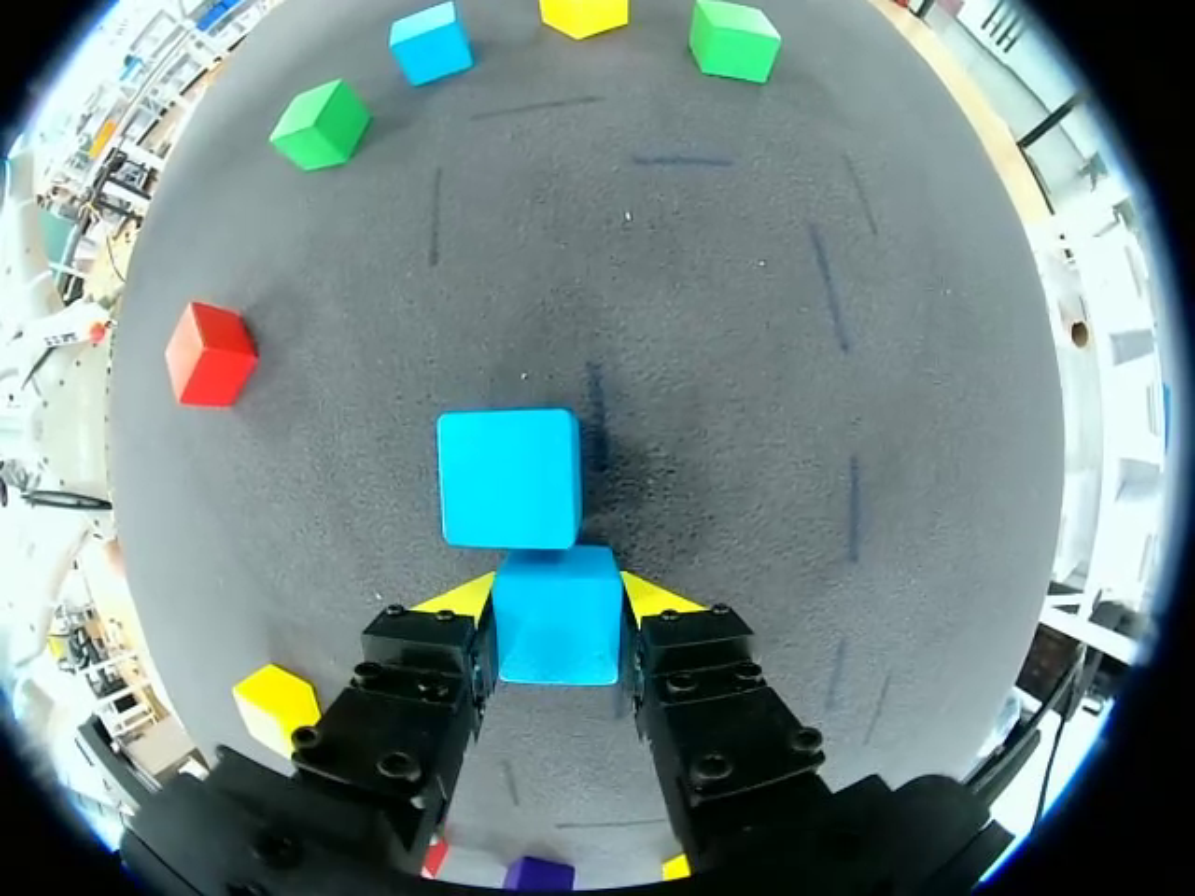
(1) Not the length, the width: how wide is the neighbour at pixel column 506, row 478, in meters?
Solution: Approximately 0.031 m.
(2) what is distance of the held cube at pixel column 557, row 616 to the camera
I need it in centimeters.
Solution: 8.4 cm or so.
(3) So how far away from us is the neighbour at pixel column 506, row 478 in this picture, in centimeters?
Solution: Its depth is about 8.3 cm.
